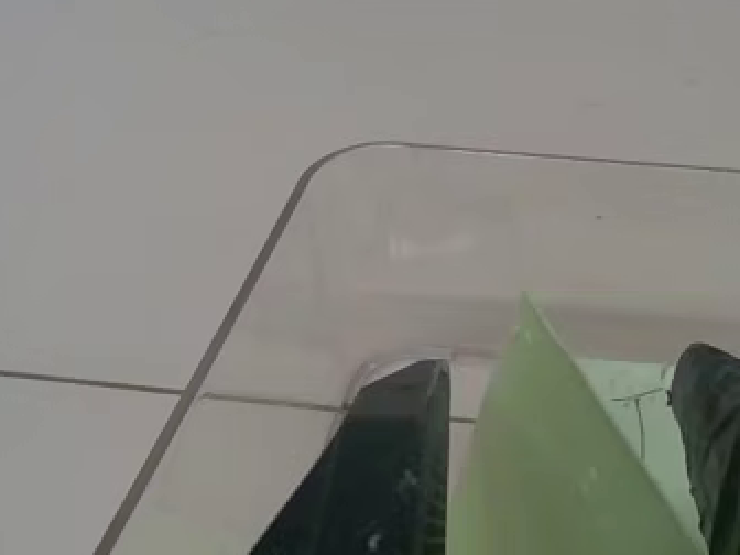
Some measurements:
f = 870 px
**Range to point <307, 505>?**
7.0 cm or so.

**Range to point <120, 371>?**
22.4 cm or so.

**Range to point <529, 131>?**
27.8 cm or so.

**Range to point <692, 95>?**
29.0 cm or so.

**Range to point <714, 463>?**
7.7 cm or so.

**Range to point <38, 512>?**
19.2 cm or so.

